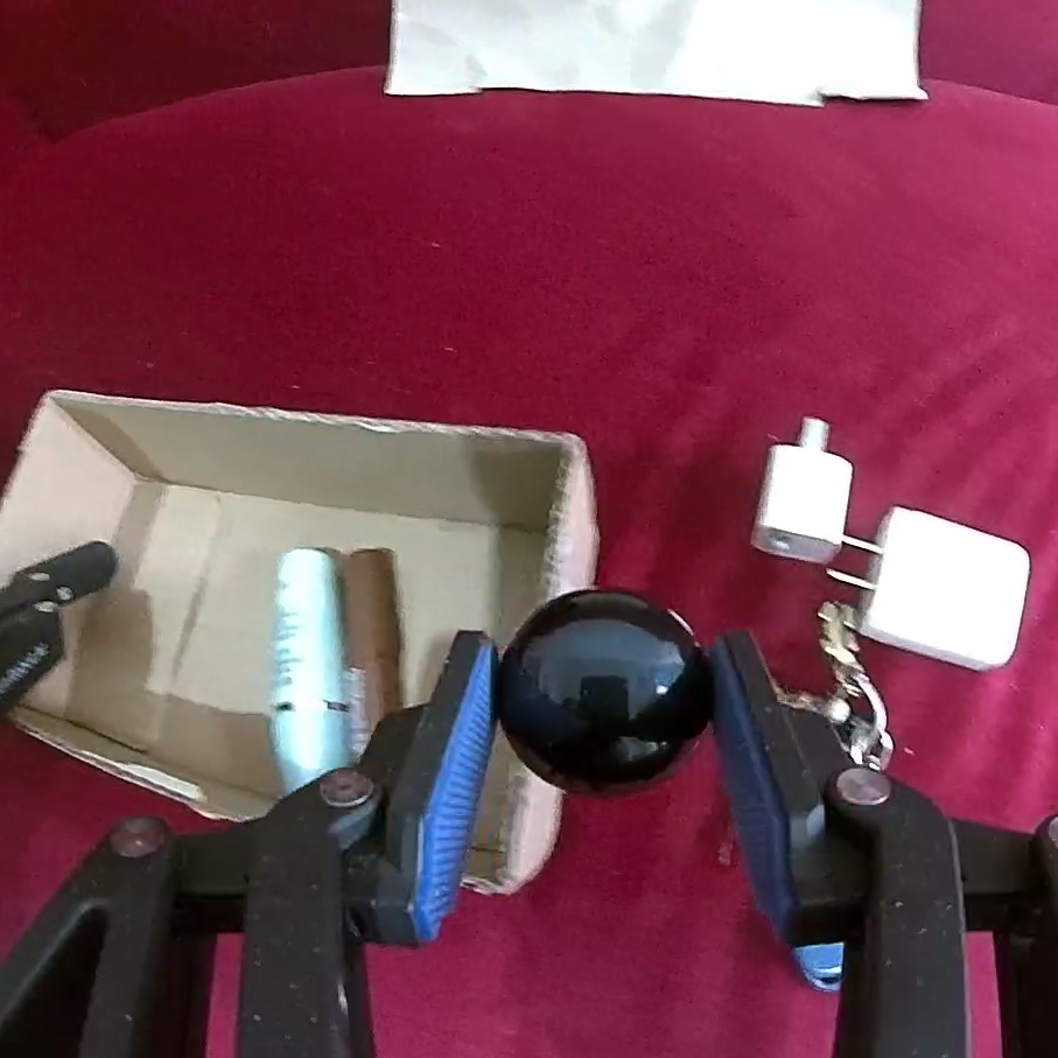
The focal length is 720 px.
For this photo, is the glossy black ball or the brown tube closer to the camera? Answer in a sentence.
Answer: It's the glossy black ball.
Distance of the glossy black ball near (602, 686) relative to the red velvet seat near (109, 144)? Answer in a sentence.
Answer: The distance is about 0.53 m.
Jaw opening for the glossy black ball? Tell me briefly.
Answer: Just about 0.03 m.
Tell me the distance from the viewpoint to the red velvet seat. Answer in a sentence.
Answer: It's roughly 0.39 m from the lens.
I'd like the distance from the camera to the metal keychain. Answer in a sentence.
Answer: The camera is 0.21 m from the metal keychain.
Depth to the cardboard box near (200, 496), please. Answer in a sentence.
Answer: The cardboard box near (200, 496) sits about 0.26 m away.
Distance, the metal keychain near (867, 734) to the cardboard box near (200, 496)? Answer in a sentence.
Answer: I'd say 0.26 m.
